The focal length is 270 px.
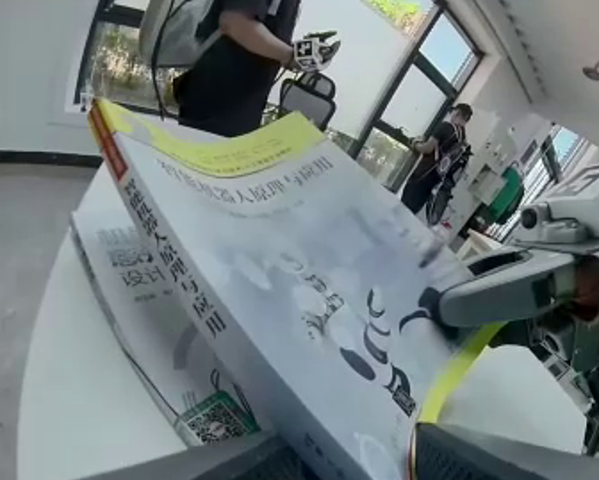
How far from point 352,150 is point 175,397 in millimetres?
3057

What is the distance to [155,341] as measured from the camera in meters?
0.133

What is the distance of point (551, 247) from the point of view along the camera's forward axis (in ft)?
0.474

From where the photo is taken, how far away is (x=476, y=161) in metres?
2.647

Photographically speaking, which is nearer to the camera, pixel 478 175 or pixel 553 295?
pixel 553 295

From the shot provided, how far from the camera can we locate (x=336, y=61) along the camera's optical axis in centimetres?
234.1

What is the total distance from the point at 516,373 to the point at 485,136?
10.247ft

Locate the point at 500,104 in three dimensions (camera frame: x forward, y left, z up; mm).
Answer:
(2832, -2463, 1912)

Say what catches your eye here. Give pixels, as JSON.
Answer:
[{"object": "table", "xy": [56, 420]}, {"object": "tilted book", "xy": [261, 248]}]

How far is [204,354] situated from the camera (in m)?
0.136

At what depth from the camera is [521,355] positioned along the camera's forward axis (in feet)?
0.990

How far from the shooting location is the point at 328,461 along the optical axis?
68mm

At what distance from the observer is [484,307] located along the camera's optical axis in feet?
0.444

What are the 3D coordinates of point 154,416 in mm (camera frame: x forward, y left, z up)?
(103, 71, -76)

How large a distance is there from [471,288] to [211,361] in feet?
0.519

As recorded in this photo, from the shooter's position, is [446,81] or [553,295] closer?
[553,295]

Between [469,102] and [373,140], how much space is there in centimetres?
127.6

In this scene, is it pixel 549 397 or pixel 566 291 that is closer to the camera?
pixel 566 291
